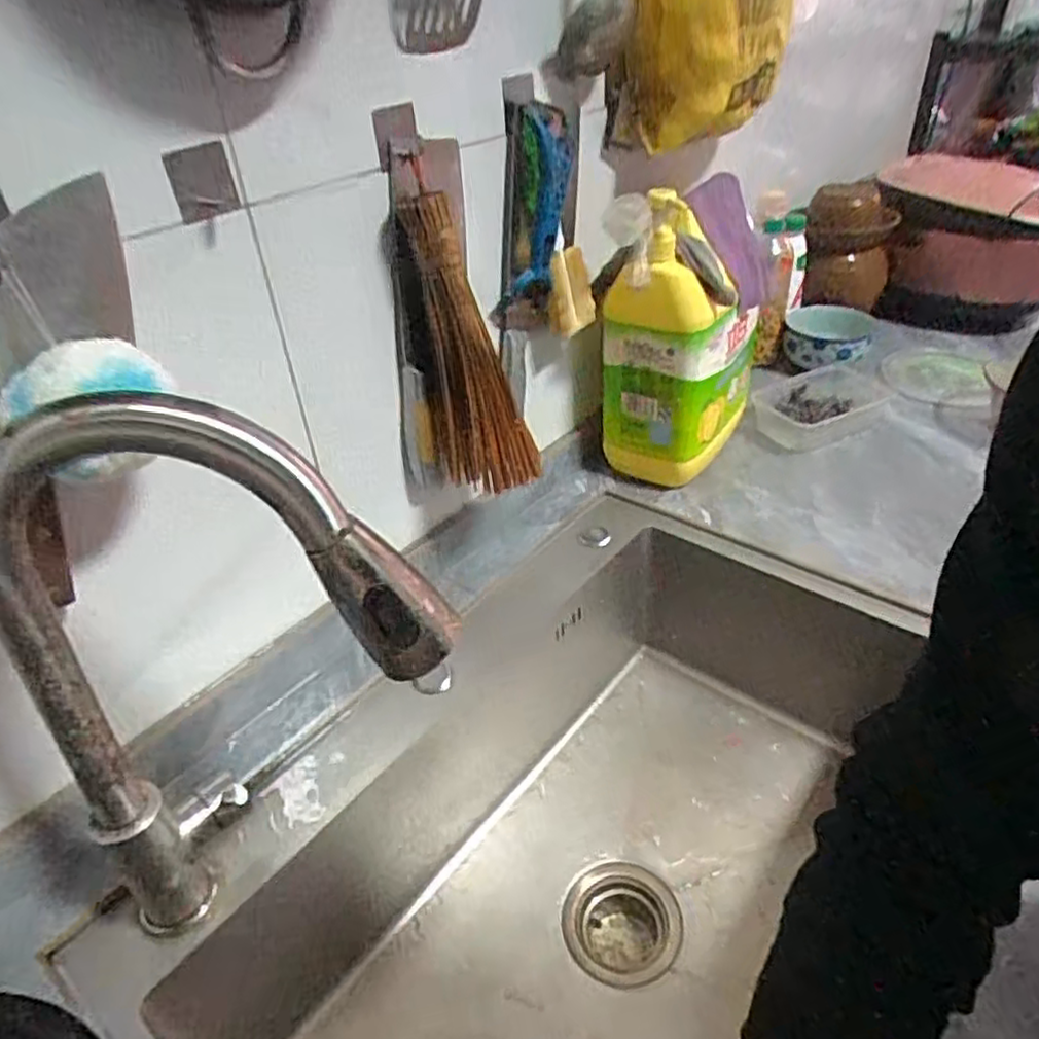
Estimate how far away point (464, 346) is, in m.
0.627
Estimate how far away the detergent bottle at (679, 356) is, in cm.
86.9
